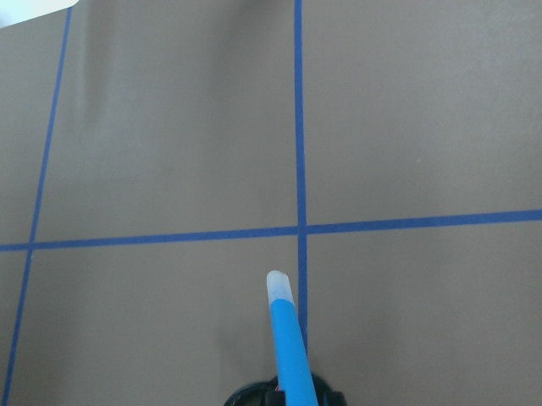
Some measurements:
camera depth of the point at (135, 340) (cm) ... 46.7
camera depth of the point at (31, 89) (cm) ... 64.6
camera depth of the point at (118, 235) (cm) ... 51.3
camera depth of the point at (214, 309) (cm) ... 44.3
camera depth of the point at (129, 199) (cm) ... 52.2
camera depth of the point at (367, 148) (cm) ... 42.9
